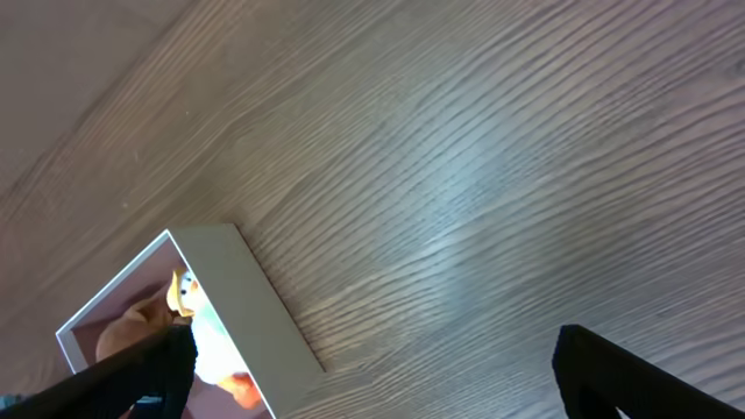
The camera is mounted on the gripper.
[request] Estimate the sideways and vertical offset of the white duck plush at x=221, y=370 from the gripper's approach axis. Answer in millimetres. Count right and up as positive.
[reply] (-138, -212)
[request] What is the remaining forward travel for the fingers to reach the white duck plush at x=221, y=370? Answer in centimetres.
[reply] 18.2
